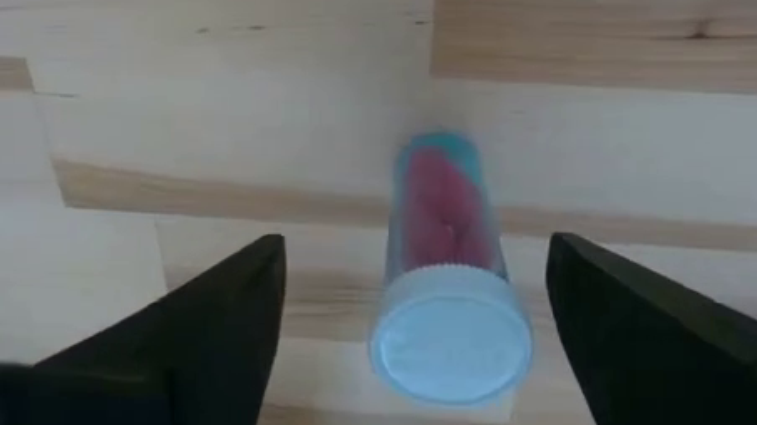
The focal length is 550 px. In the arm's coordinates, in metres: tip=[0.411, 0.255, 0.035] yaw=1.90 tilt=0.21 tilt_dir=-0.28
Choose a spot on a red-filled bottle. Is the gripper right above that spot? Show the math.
Red-filled bottle: at (446, 278)
Where the gripper would land: (419, 256)
Gap right in the picture ≈ 0.005 m
Gap up in the picture ≈ 0.013 m, ignoring height (the point only appears below the landing spot because of the viewpoint)
Picture right, in the arm's axes = (cos(yaw), sin(yaw)) = (cos(1.90), sin(1.90)) = (-0.323, 0.946)
Picture up, in the arm's axes = (-sin(yaw), cos(yaw)) = (-0.946, -0.323)
Move = gap right × picture right + gap up × picture up = 0.005 × (-0.323, 0.946) + 0.013 × (-0.946, -0.323) = (-0.014, 0.001) m
Goal = tip + move = (0.411, 0.255) + (-0.014, 0.001) = (0.397, 0.256) m
Distance to move = √((-0.014)² + 0.001²) = 0.014 m
Lined up (within 0.02 m)? 0.014 < 0.02, so yes
